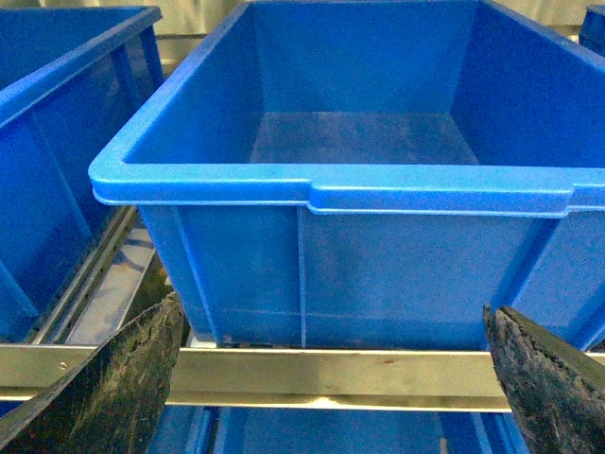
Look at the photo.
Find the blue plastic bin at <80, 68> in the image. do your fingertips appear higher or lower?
lower
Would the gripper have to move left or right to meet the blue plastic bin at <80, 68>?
left
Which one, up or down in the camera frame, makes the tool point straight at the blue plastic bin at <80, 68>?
up
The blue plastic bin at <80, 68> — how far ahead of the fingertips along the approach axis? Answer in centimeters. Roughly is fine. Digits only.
31
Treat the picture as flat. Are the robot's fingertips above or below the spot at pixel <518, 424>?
above
